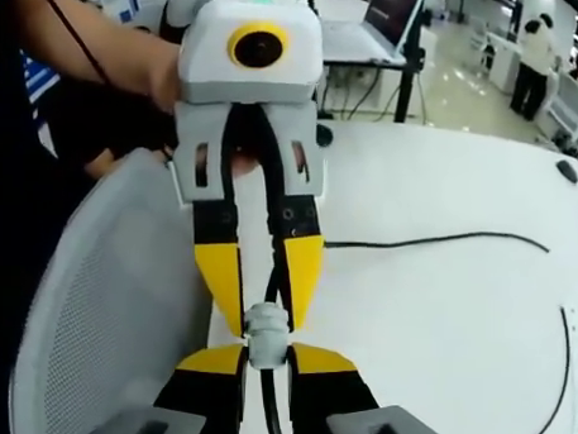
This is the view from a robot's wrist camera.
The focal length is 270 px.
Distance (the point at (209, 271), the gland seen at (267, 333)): 4.0 cm.
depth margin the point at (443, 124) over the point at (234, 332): 187.2 cm.
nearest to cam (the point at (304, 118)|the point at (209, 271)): The point at (209, 271).
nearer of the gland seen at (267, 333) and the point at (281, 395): The gland seen at (267, 333).
